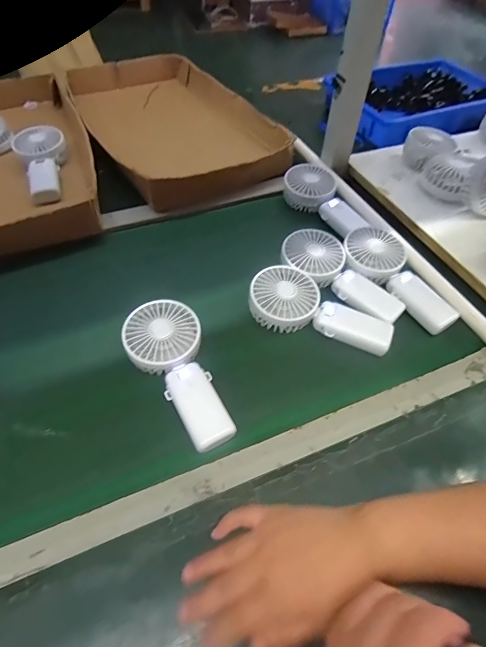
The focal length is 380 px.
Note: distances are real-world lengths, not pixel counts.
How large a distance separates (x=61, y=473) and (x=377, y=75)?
1.028 meters

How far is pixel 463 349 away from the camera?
0.470m

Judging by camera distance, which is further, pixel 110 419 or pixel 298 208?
pixel 298 208

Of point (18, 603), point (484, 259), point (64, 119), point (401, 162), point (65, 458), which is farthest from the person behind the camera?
point (64, 119)

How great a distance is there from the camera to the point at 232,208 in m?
0.646

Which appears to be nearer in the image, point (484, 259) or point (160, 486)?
point (160, 486)

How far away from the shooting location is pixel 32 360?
1.563 feet

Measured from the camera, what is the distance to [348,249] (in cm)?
52.7

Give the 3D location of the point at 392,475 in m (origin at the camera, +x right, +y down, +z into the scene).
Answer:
(0.147, 0.150, 0.371)

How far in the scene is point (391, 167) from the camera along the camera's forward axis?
0.682m

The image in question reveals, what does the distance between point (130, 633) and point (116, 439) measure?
0.589 feet

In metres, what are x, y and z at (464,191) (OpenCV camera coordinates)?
(0.341, -0.203, 0.577)

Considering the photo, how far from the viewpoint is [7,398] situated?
42.3 cm

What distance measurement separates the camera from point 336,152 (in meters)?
0.663

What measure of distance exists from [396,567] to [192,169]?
0.653m

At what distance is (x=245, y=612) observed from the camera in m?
0.277

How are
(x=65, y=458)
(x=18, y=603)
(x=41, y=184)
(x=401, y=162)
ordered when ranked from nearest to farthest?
(x=18, y=603) → (x=65, y=458) → (x=41, y=184) → (x=401, y=162)

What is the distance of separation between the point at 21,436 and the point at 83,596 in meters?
0.175

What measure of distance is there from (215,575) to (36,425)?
0.804 ft

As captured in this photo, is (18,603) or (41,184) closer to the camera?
(18,603)

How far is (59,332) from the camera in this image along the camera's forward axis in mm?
522

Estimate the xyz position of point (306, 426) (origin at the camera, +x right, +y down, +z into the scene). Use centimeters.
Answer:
(6.8, 11.1, 40.3)

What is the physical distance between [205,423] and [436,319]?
318 millimetres
